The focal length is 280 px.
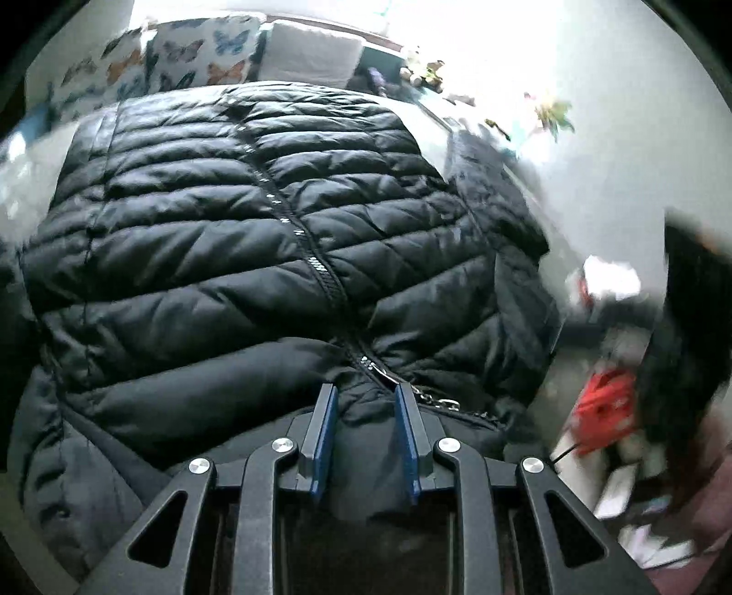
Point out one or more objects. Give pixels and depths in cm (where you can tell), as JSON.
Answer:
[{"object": "large black quilted puffer jacket", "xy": [256, 238], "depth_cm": 14.7}, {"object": "white wall", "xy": [617, 137]}, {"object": "white pillow", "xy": [311, 55]}]

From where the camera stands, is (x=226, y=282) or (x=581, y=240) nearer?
(x=226, y=282)

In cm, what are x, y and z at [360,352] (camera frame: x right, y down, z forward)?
(-0.3, 1.9, 14.9)

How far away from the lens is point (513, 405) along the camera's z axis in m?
0.16

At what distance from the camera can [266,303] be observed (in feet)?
0.43

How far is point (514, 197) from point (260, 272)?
1.059ft

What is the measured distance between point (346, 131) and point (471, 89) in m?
1.81

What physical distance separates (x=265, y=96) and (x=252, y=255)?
0.864ft

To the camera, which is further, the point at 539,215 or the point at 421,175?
the point at 539,215

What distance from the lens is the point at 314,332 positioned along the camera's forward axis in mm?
143

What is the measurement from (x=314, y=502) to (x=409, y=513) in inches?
1.65

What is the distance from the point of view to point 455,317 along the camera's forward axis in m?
0.18

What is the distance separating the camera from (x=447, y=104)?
4.352 feet

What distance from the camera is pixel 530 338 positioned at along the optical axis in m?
0.19

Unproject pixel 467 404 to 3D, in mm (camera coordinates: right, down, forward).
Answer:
(60, 52, 152)

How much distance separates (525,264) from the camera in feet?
0.78

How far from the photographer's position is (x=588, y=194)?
102.7 cm
